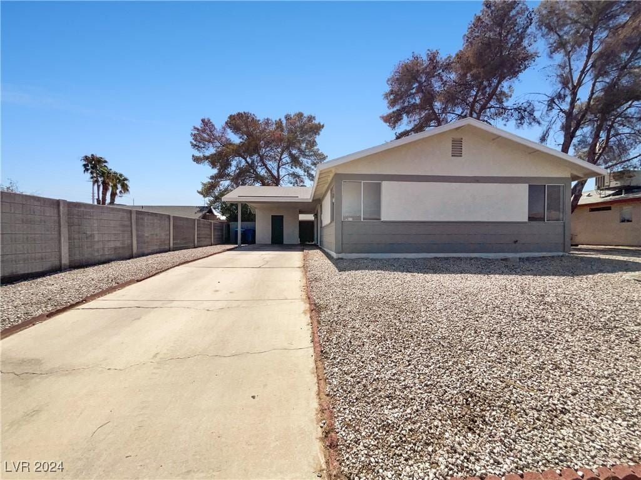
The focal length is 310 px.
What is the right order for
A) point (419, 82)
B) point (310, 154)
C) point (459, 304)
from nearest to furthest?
point (459, 304), point (419, 82), point (310, 154)

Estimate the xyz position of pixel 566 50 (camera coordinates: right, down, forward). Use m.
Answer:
(11.40, -8.77, 14.16)

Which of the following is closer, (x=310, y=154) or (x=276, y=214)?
(x=276, y=214)

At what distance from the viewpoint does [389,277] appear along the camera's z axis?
256 inches

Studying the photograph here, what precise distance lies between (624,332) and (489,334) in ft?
4.93

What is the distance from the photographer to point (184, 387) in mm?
2605

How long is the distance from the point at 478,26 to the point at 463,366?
17.8 meters

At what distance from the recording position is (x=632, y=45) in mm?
12102

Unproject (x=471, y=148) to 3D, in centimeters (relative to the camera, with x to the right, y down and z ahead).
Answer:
(471, -286, 953)

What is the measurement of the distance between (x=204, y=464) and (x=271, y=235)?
675 inches

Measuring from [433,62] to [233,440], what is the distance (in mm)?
18847

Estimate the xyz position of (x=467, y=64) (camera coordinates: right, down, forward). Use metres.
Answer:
(7.08, -8.50, 14.75)

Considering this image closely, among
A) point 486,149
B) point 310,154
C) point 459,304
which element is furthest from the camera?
point 310,154

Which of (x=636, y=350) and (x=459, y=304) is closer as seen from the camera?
(x=636, y=350)

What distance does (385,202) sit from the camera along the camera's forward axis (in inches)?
368

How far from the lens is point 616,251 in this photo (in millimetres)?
12109

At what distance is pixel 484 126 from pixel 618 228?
488 inches

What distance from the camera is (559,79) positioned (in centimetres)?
1473

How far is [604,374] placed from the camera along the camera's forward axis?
260 cm

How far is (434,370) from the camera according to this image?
8.66 ft

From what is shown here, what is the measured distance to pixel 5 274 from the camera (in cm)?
560

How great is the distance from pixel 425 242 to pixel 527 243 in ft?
11.1

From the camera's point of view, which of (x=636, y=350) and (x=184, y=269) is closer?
(x=636, y=350)
